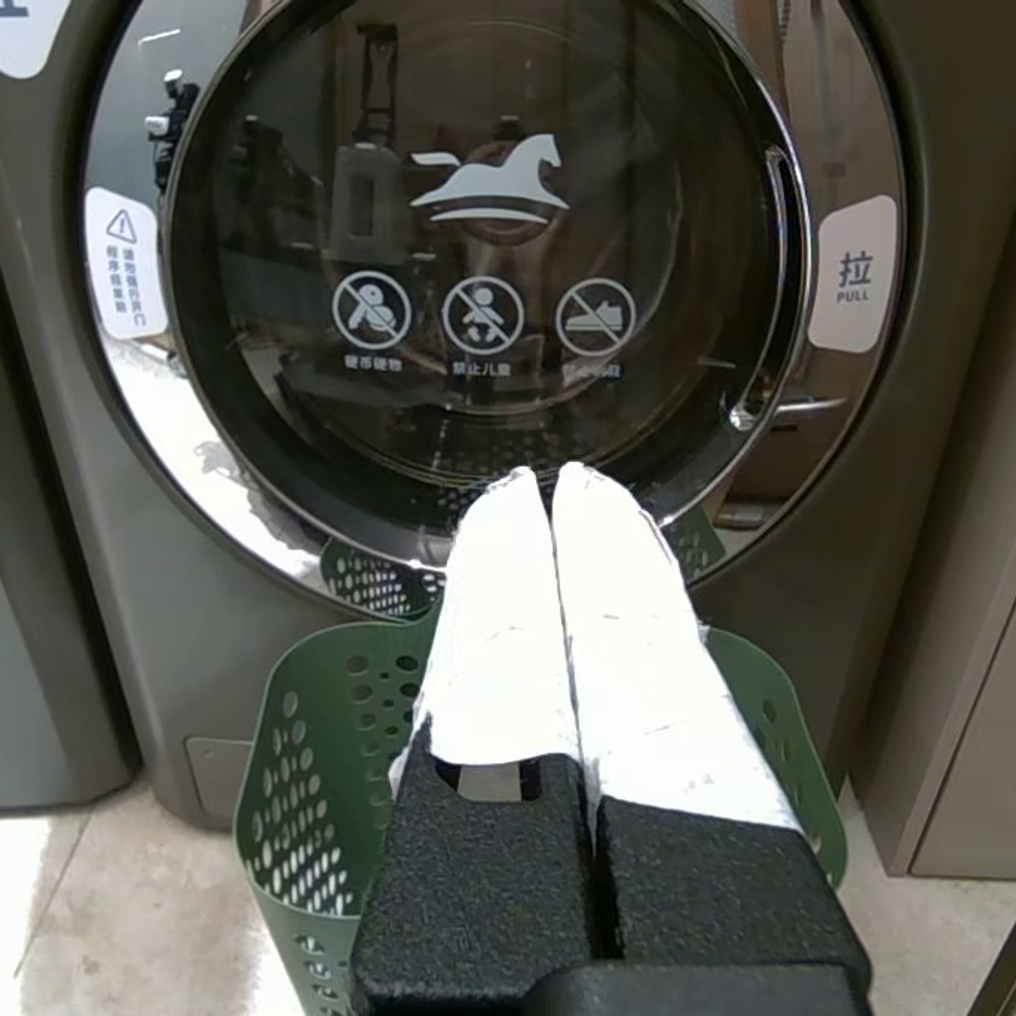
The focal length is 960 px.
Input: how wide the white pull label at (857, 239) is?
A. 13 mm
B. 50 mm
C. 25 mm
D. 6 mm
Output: B.
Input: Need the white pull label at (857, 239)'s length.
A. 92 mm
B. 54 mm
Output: A.
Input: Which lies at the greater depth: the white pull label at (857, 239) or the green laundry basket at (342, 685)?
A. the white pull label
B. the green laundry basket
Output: B.
